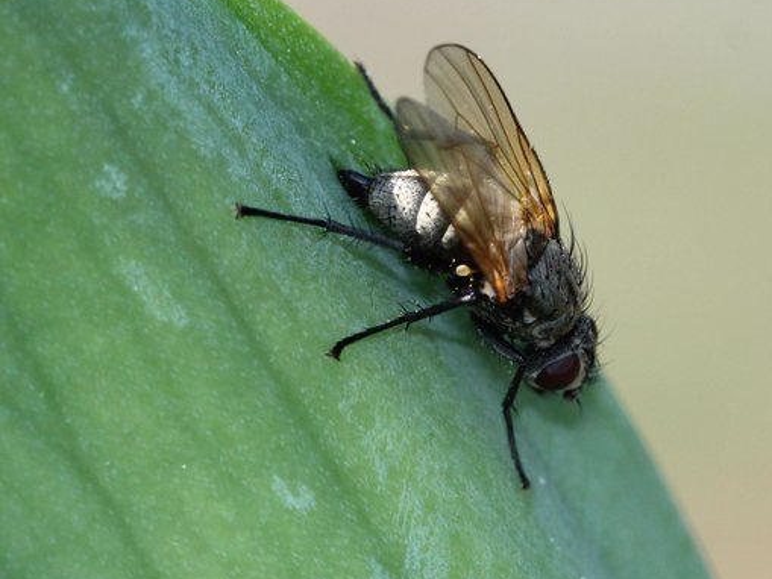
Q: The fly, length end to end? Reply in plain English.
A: It's about 11mm long.
